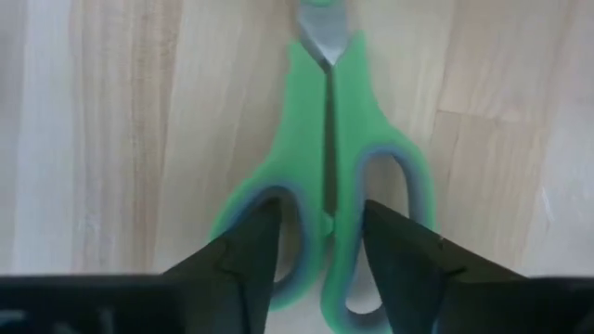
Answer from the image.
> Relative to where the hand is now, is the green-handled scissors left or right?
left
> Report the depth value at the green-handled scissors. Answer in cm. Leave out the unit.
9.8
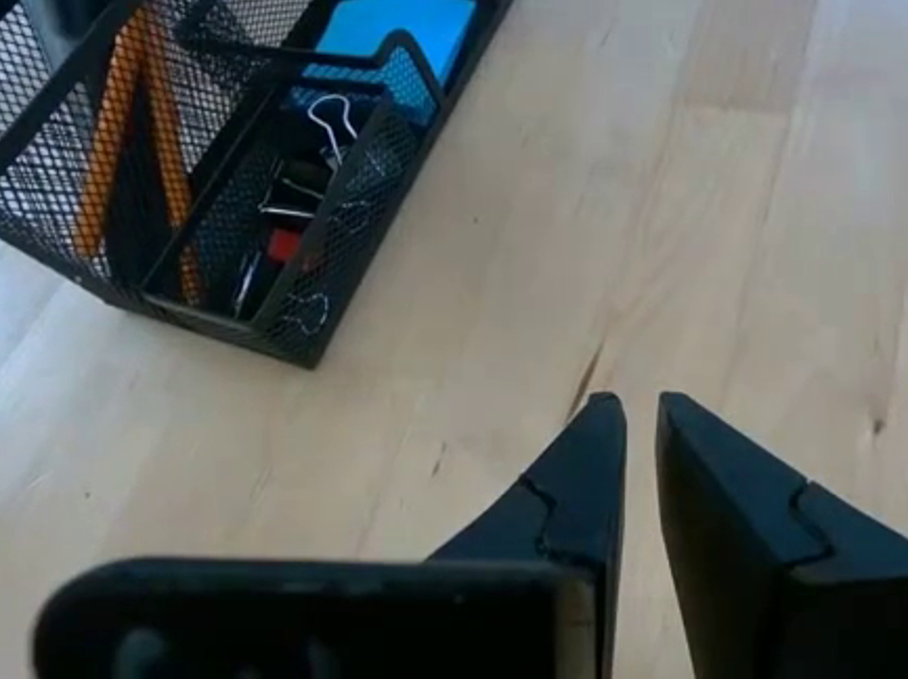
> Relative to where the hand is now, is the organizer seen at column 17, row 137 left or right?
left
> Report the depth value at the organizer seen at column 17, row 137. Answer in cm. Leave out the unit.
19.2
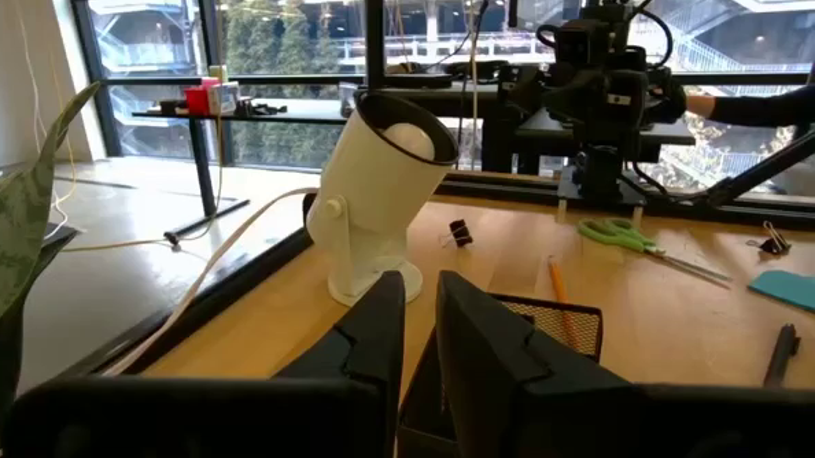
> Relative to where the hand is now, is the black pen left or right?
right
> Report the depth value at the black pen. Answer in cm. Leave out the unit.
36.3
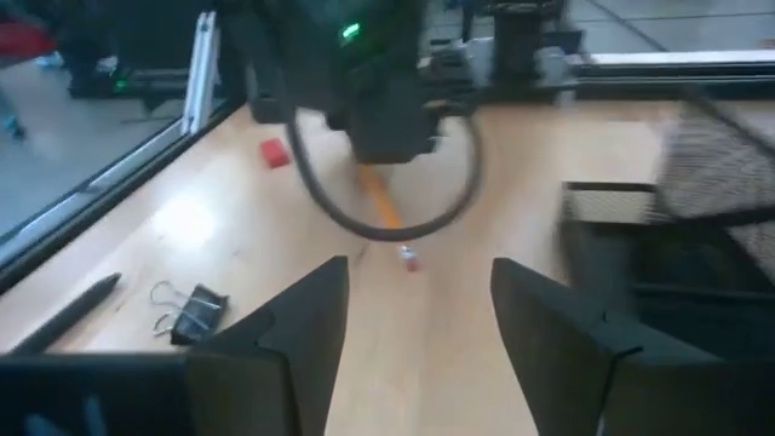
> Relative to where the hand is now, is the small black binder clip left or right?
left
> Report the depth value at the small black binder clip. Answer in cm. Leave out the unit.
23.3
